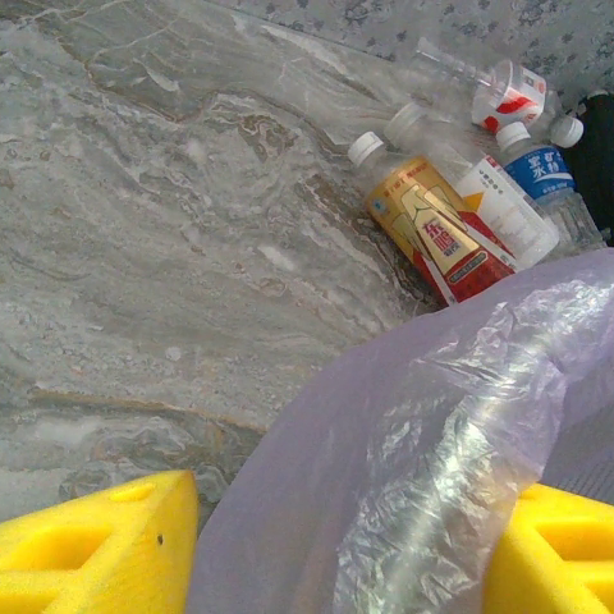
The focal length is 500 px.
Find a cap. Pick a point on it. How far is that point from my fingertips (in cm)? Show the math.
Where the fingertips would meet: pixel (321, 496), depth ≈ 9.3 cm
Cap: pixel (369, 141), depth ≈ 42.7 cm
Forward = object depth − fingertip depth = 42.7 − 9.3 = 33.4 cm
Right of the fingertips ≈ 4.5 cm
Down from the fingertips ≈ -17.7 cm
Distance = √(forward² + right² + down²) = √(33.4² + 4.5² + (-17.7)²) = 38.1 cm
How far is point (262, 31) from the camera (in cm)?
48.6
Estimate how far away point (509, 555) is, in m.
0.065
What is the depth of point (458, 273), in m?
0.404
